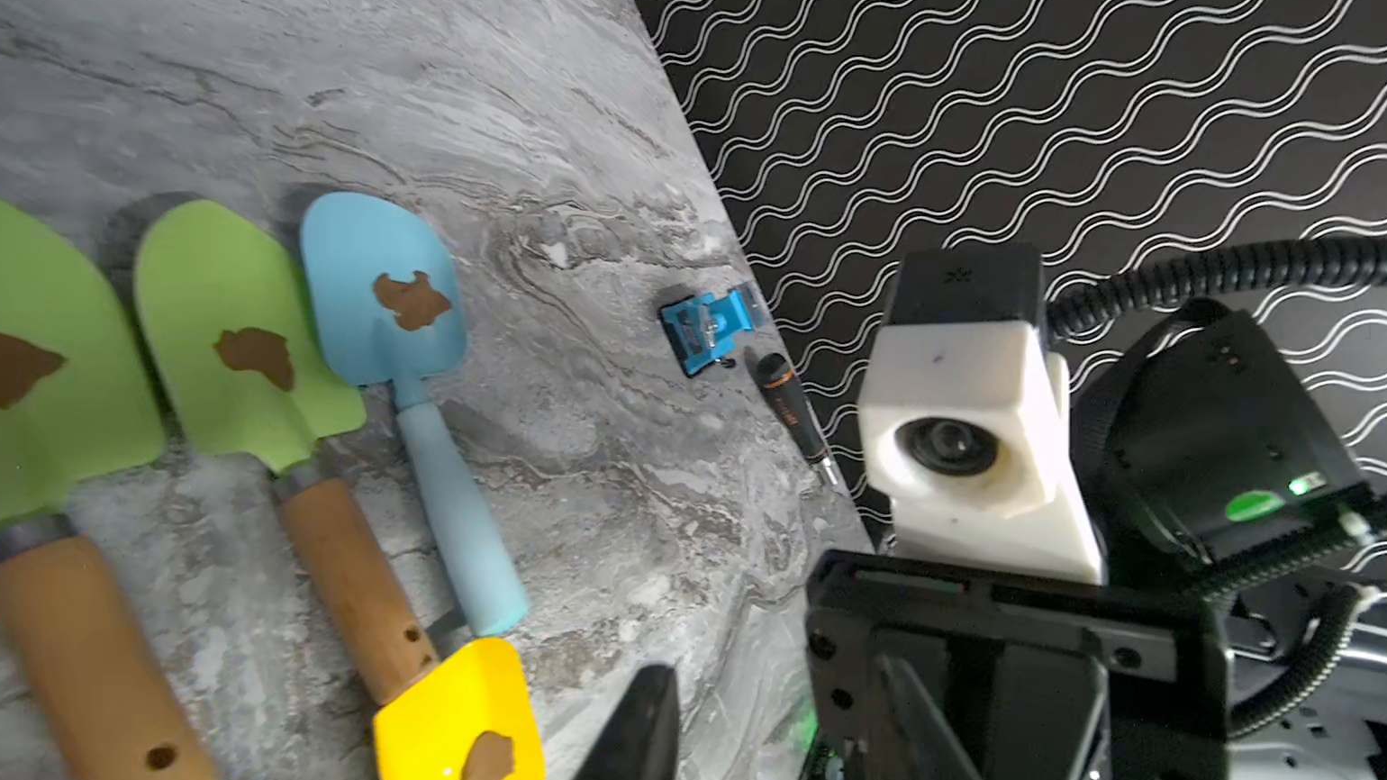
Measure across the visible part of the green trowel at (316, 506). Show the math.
True size ≈ 18.7 cm
Endpoints: (173, 210), (405, 688)
Apparent size = sqrt((405 - 173)^2 + (688 - 210)^2) = 531 px
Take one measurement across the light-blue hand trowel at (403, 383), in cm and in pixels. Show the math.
True size ≈ 17.0 cm
Endpoints: (362, 194), (445, 570)
Apparent size = sqrt((445 - 362)^2 + (570 - 194)^2) = 385 px
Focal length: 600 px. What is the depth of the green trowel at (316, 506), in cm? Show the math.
Distance from the camera = focal length * true size / apparent size = 600 * 18.7 / 531 = 21.1 cm
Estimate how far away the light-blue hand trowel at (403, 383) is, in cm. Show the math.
Distance from the camera = focal length * true size / apparent size = 600 * 17.0 / 385 = 26.5 cm
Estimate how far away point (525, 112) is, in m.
0.44
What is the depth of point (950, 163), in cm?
63.4
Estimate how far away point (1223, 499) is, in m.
0.17
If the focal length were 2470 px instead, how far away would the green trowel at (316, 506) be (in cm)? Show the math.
Distance from the camera = focal length * true size / apparent size = 2470 * 18.7 / 531 = 87.0 cm
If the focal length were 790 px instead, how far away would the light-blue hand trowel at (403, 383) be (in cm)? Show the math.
Distance from the camera = focal length * true size / apparent size = 790 * 17.0 / 385 = 34.9 cm
